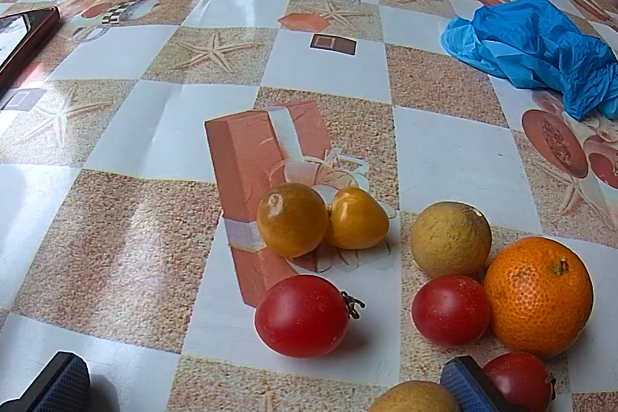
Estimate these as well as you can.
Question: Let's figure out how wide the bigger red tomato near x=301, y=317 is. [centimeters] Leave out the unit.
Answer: 2.3

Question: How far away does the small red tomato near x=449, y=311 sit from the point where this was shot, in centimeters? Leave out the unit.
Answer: 10.8

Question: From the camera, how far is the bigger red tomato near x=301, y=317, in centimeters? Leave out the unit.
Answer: 10.5

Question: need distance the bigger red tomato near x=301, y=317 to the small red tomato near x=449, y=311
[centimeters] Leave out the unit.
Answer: 4.2

